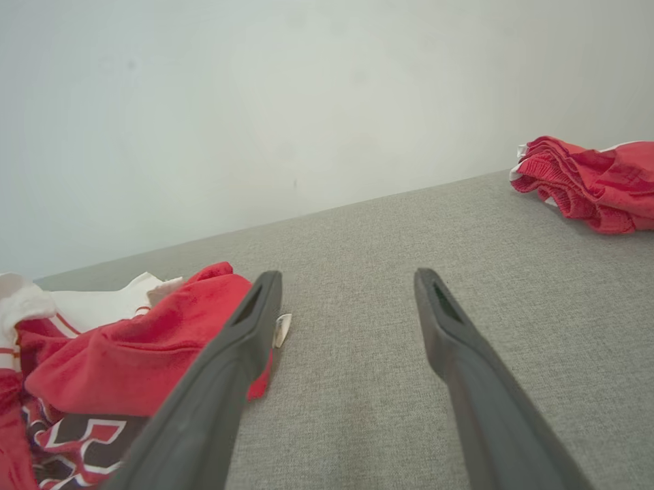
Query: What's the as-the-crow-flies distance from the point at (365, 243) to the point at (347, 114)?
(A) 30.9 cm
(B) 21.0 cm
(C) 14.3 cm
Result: (A)
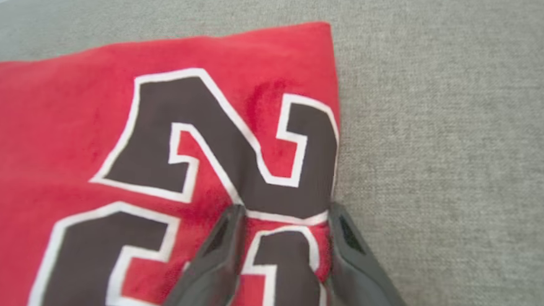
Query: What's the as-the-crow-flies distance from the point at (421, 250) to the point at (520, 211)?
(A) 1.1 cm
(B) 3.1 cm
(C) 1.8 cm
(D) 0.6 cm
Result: (B)
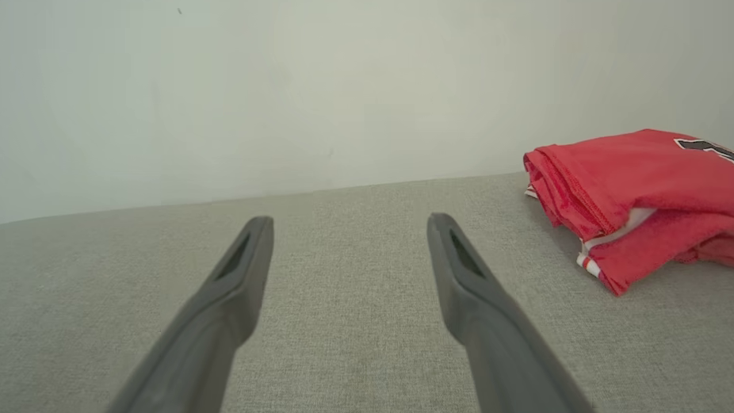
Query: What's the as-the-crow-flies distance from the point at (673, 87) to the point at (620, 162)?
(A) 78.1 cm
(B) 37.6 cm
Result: (B)
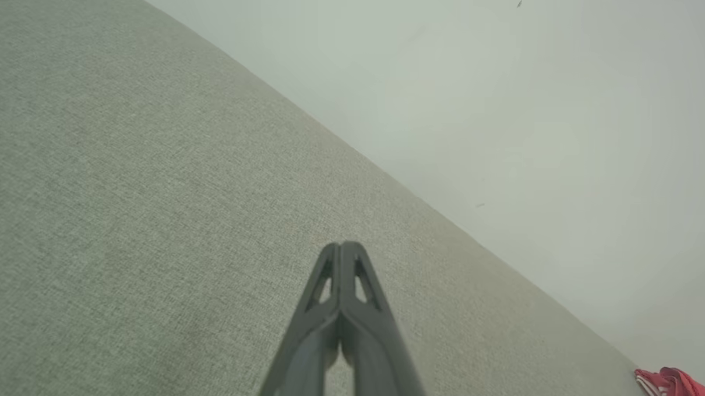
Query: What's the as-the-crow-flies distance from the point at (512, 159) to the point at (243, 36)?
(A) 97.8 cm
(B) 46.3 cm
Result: (B)
